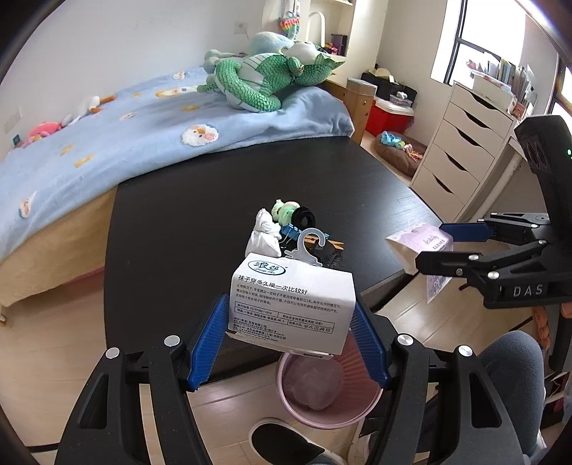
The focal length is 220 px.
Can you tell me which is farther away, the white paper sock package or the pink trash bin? The pink trash bin is farther.
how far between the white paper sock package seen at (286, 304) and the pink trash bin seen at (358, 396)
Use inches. Straight line: 17.4 inches.
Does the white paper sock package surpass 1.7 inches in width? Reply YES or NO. YES
